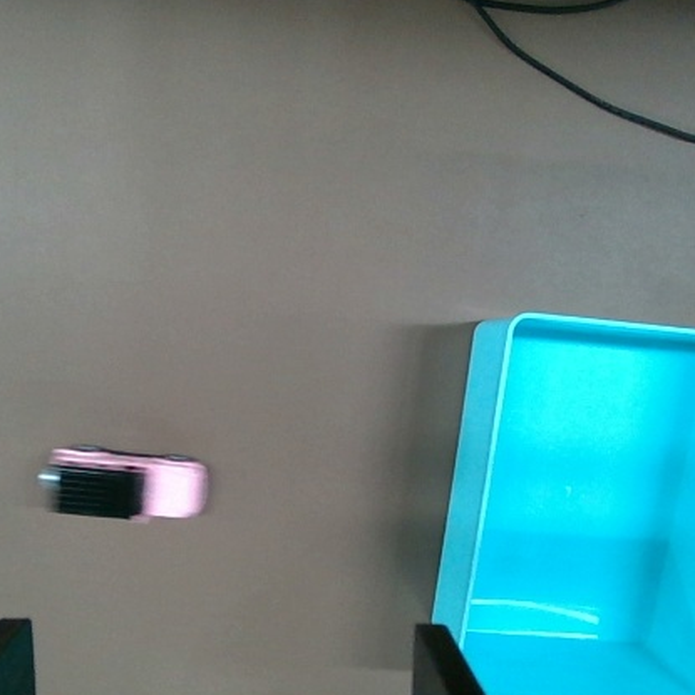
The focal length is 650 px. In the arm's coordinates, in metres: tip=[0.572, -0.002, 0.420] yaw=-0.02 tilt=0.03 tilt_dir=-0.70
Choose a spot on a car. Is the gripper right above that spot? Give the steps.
Car: at (94, 481)
Going straight down, the gripper lands at: (242, 402)
Error right in the picture: about -0.128 m
Error up in the picture: about -0.063 m
Picture right, in the arm's axes = (cos(yaw), sin(yaw)) = (cos(-0.02), sin(-0.02)) = (1.000, -0.020)
Picture up, in the arm's axes = (-sin(yaw), cos(yaw)) = (0.020, 1.000)
Move = error right * picture right + error up * picture up = -0.128 * (1.000, -0.020) + (-0.063) * (0.020, 1.000) = (-0.129, -0.060) m
New position = tip + move = (0.572, -0.002) + (-0.129, -0.060) = (0.443, -0.062) m
Distance to move = sqrt((-0.129)^2 + (-0.060)^2) = 0.142 m
Lined up (within 0.02 m)? 0.142 >= 0.02, so no
